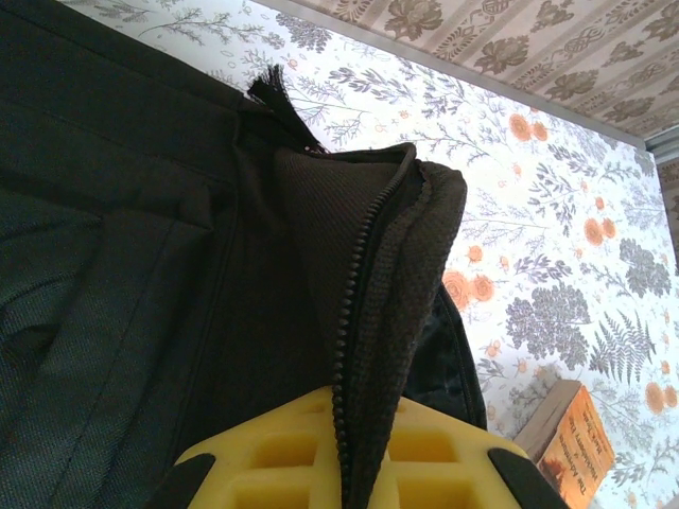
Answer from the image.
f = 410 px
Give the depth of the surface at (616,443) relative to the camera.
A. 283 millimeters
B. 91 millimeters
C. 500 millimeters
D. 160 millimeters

C

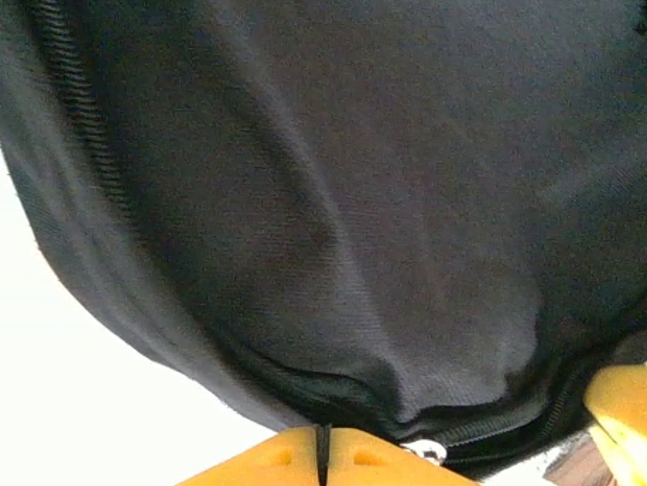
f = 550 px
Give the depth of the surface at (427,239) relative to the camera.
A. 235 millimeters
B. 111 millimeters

A

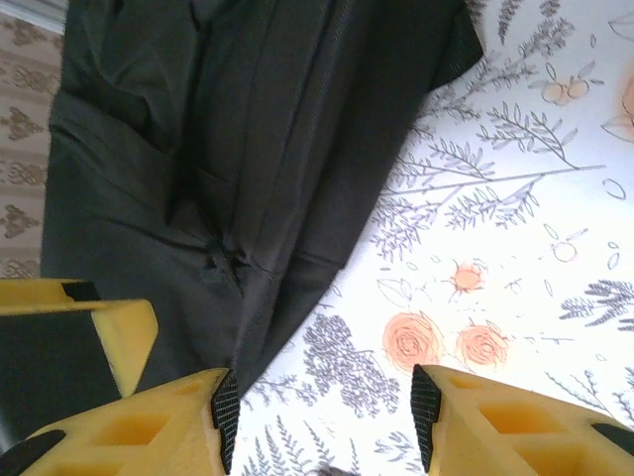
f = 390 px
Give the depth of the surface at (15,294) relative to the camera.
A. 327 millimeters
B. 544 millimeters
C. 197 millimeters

C

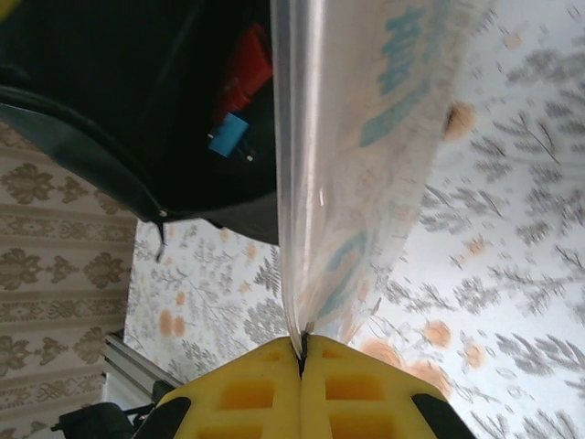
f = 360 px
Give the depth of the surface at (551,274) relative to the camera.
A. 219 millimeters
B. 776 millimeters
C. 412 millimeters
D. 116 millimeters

A

